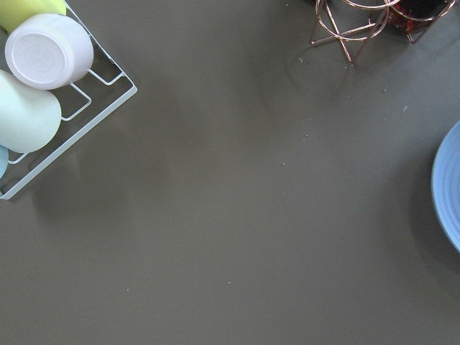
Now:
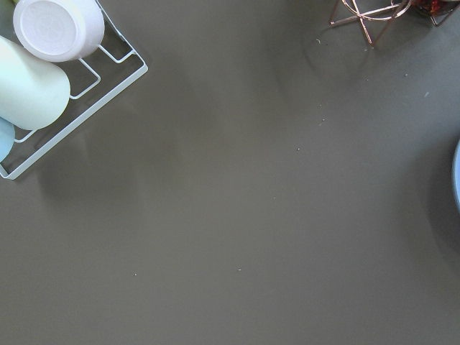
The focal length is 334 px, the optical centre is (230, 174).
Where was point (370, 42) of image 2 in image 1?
[350, 60]
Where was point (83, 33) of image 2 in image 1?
[71, 61]
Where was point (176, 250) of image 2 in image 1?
[167, 265]
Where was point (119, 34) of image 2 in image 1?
[109, 57]
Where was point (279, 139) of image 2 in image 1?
[264, 155]
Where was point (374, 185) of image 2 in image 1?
[357, 197]
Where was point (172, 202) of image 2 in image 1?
[162, 218]
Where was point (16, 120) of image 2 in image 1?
[9, 144]
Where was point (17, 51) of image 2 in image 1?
[9, 81]
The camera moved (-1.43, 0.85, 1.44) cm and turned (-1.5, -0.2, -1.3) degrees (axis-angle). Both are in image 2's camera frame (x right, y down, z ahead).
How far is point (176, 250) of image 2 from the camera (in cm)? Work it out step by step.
In image 1: (167, 265)
Lens distortion: small
With the camera's turn undone = (167, 265) rotated by (1.5, 0.2, 1.3) degrees = (167, 254)
Disparity in x = 167 - 176 = -9 px, too small to triangulate
Estimated depth: about 40.1 cm
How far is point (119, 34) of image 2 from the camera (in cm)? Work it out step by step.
In image 1: (109, 57)
Lens distortion: small
With the camera's turn undone = (109, 57) rotated by (1.5, 0.2, 1.3) degrees = (112, 45)
Disparity in y = 45 - 34 = 11 px
Pixels from centre = 45 - 174 = -129 px
Depth = (focal length * move down - pixels from centre * move ahead) / disparity = (334 * 0.85 - (-129) * 1.44) / 11 = (283.9 - (-185.76)) / 11 = 469.66 / 11 = 42.7 cm
